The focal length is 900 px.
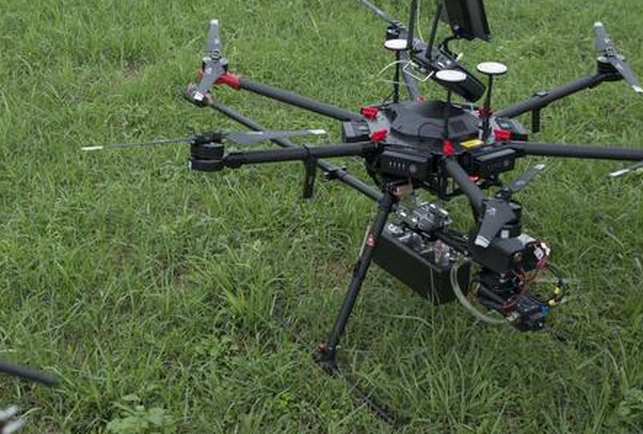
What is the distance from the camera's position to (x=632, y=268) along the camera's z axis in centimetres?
335

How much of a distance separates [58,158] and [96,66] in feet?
3.29

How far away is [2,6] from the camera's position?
5229mm

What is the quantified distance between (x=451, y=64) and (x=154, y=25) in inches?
113

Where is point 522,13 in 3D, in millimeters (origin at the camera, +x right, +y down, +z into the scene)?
(1201, -1225, 5495)

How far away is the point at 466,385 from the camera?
2.78m

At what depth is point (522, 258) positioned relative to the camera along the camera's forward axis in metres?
2.20

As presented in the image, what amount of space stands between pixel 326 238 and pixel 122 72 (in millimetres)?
1767

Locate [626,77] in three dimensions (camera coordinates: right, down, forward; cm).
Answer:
(84, -39, 258)

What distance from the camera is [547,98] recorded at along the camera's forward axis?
2.65m

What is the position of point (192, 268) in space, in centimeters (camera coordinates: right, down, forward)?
(-46, 18, 320)

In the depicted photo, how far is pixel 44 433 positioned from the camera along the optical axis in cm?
256

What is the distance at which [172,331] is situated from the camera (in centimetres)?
291

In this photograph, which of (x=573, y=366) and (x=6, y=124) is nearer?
(x=573, y=366)

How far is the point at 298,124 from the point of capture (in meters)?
4.09

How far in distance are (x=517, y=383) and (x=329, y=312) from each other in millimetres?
626

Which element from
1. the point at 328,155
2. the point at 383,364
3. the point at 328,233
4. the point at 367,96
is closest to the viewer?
the point at 328,155

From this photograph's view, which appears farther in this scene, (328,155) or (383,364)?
(383,364)

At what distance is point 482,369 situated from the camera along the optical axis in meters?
2.80

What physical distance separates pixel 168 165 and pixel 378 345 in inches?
52.8

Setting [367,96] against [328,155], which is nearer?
[328,155]

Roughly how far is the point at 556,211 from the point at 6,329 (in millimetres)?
2061

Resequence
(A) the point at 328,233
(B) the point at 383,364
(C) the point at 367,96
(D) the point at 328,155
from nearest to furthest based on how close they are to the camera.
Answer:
(D) the point at 328,155 < (B) the point at 383,364 < (A) the point at 328,233 < (C) the point at 367,96
